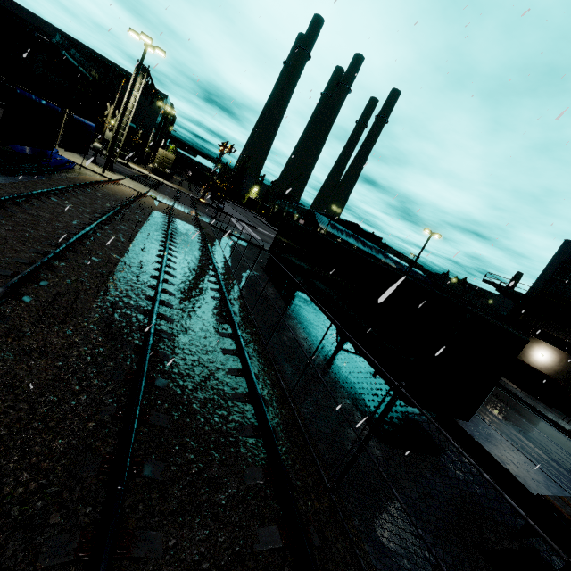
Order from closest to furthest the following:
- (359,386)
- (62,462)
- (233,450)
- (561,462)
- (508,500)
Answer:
(508,500) → (62,462) → (233,450) → (359,386) → (561,462)

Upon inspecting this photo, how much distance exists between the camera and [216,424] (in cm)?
455

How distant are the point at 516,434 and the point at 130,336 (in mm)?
15939

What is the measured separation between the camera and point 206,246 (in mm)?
15562

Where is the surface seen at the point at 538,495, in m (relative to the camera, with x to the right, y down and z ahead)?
(4.49, 3.73, 5.07)

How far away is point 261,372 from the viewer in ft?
21.8

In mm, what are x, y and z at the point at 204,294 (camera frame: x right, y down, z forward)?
(-2634, 306, 9312)

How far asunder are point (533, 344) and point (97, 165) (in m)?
45.3

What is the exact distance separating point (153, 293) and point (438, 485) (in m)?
8.43

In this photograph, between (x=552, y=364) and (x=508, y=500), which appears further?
(x=552, y=364)

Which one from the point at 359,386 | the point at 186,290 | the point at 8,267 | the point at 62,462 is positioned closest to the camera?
the point at 62,462

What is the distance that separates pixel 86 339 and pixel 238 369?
9.35ft

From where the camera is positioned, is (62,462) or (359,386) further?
(359,386)

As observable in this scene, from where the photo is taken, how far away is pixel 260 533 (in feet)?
10.9

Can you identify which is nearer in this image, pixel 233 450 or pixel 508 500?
pixel 508 500

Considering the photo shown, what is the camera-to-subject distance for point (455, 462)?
808 centimetres

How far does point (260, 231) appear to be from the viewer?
47125 mm

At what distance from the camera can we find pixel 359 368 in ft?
36.9

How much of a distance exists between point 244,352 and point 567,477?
13469 mm

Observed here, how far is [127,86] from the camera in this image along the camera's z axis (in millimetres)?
62875

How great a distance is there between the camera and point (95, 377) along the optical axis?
4289 mm

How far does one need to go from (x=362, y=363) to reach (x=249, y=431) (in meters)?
8.33

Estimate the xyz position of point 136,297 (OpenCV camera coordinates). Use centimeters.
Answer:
(-367, 30, 702)
